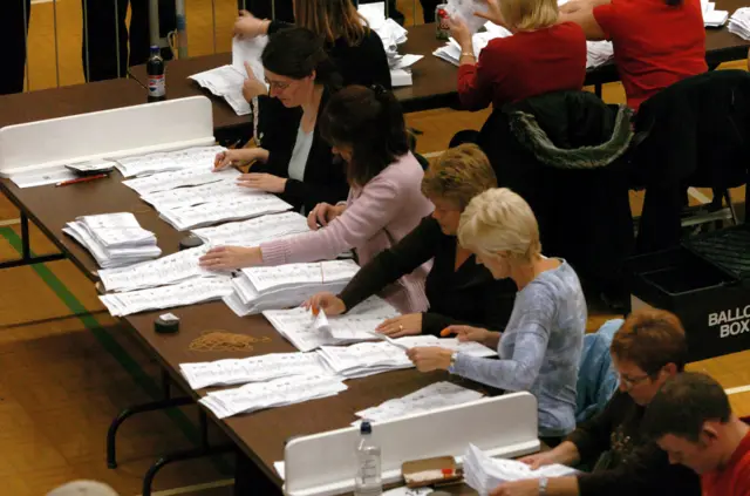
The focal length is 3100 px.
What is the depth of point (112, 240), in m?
10.664
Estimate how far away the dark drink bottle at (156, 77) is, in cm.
1318.7
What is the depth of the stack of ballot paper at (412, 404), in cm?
853.9
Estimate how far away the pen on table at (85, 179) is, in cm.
1205.5
